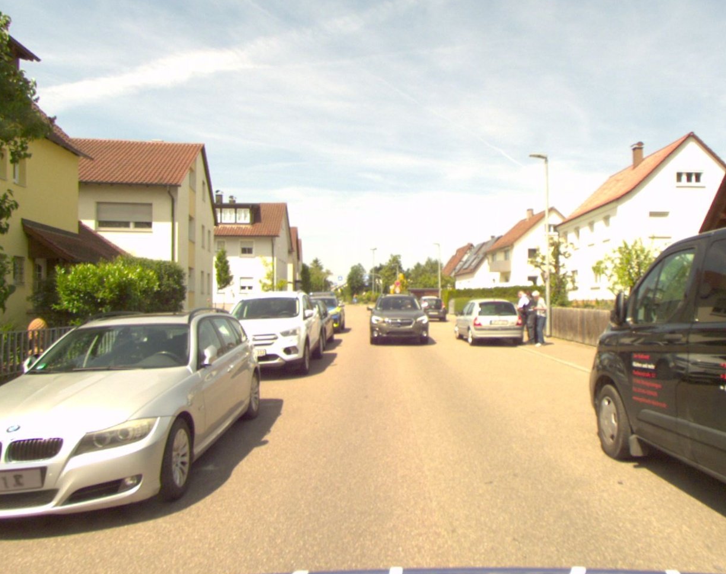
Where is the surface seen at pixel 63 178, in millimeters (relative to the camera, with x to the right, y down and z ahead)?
(-9410, -3386, 17877)

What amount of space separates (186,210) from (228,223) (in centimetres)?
1741

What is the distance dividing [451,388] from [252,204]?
123 feet

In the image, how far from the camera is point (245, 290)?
43.8 meters

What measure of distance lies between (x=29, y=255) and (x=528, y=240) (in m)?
45.2

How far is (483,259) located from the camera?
66465 mm

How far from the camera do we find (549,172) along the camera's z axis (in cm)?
1795

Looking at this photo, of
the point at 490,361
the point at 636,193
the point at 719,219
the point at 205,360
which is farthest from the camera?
the point at 636,193

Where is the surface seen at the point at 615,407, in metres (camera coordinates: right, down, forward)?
(2.27, 1.08, 4.67)

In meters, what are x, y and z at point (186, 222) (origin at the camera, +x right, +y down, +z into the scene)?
(-8.59, -3.12, 27.37)

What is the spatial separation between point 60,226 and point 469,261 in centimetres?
6220

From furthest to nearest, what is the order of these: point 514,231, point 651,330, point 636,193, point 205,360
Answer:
point 514,231, point 636,193, point 205,360, point 651,330

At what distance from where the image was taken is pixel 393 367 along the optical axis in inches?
482

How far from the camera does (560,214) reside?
2085 inches

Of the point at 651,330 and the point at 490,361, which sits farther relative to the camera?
the point at 490,361

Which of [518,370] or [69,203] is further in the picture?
[69,203]

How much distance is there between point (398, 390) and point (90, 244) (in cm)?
1472

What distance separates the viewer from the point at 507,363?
12.8 metres

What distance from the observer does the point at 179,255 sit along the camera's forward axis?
2568 centimetres

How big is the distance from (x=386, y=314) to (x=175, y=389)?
40.5ft

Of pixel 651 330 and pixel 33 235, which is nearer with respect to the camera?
pixel 651 330

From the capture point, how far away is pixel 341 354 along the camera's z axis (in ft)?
49.5

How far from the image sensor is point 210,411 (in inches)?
203
